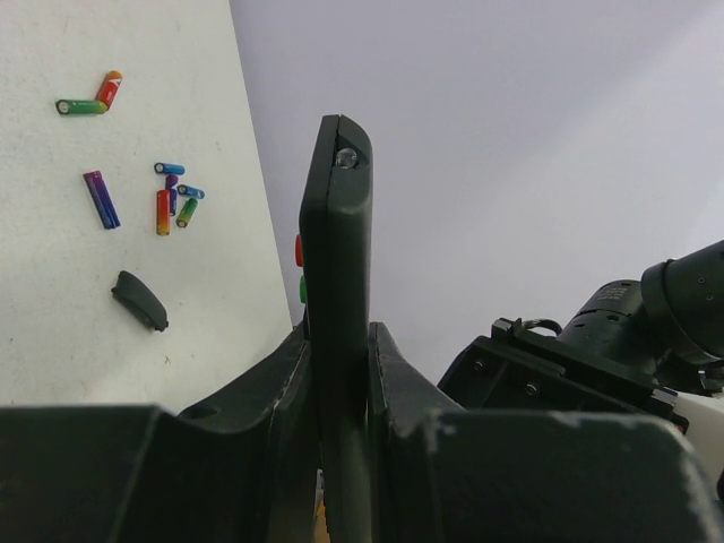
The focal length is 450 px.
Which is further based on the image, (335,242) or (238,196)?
(238,196)

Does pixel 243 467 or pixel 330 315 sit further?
pixel 330 315

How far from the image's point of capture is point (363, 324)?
0.10m

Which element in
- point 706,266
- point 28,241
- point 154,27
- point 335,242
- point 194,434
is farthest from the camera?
point 154,27

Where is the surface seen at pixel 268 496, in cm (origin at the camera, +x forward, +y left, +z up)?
(6.3, 1.3, -3.1)

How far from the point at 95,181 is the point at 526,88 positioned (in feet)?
2.24

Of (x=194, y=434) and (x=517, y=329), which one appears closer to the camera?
(x=194, y=434)

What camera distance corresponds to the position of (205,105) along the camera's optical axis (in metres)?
0.56

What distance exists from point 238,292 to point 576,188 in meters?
0.59

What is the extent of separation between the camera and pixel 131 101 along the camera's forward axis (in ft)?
1.29

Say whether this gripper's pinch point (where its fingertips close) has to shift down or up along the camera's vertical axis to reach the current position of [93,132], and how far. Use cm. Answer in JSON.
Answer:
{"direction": "up", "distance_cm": 12.6}

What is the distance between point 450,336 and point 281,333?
31.3 cm

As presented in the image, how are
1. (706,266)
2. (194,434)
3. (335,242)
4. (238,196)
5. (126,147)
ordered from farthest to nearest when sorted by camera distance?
(238,196) → (126,147) → (706,266) → (335,242) → (194,434)

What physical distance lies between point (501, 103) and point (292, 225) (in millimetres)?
420

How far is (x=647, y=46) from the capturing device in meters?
0.72

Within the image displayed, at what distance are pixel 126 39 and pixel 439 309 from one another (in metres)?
0.62

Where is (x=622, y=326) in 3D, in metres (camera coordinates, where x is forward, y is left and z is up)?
(0.252, -0.150, -0.028)

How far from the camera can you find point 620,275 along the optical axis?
0.79m

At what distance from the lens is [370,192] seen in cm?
9.1

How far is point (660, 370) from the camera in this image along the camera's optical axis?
0.928 feet

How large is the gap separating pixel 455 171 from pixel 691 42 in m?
0.43

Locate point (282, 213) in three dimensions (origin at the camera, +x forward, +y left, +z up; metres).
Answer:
(0.810, 0.141, 0.115)

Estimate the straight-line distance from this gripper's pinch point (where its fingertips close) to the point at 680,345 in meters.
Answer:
0.20

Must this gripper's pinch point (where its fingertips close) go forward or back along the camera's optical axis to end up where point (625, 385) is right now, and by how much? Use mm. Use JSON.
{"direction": "forward", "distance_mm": 57}

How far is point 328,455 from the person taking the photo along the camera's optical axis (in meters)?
0.12

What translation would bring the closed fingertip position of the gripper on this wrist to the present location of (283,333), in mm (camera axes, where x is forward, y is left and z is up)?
(611, 125, -79)

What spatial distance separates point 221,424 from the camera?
0.07m
